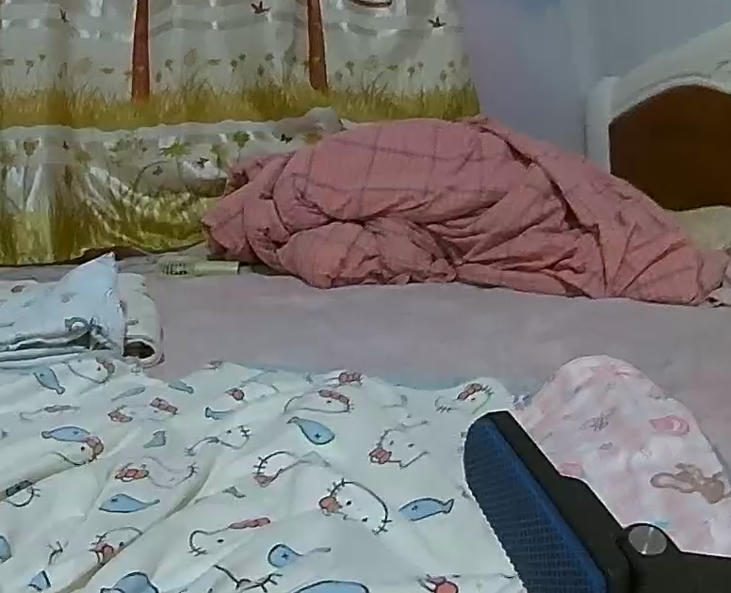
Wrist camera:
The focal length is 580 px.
Query: The spot at pixel <578, 183> further away than the spot at pixel <430, 320>? (yes/no)
Result: Yes.
Query: How far is the spot at pixel <439, 20> from me, looking through this camera?
Result: 56.5 in.
Query: Please tell me the depth of the spot at pixel <399, 459> as seen from the camera.
Result: 13.3 in.
Query: What depth would a depth sensor at the camera report for the spot at pixel <74, 122>?
Result: 46.9 in.
Query: Depth reading at the spot at pixel <533, 321>?
Result: 29.0 in.
Query: dist the spot at pixel <533, 321> to the spot at pixel <578, 183>?
Result: 15.4 in.
Query: Camera distance of the spot at pixel <0, 214>?
Result: 43.4 in.
Query: Estimate the true distance between the spot at pixel <0, 214> and the spot at pixel <399, 459>.
Result: 45.8 in.
